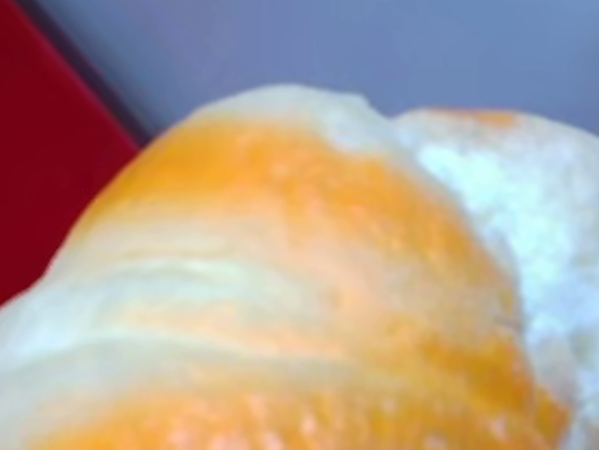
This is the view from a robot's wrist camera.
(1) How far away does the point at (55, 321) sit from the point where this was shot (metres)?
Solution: The point at (55, 321) has a depth from the camera of 0.096 m.
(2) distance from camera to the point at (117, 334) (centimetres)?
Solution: From the viewpoint of this photo, the point at (117, 334) is 9.1 cm away.
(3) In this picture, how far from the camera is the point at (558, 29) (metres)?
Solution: Along the camera's viewing axis, the point at (558, 29) is 0.213 m out.
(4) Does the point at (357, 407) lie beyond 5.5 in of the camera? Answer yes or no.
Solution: No.
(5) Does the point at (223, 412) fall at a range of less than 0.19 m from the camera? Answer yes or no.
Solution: Yes.
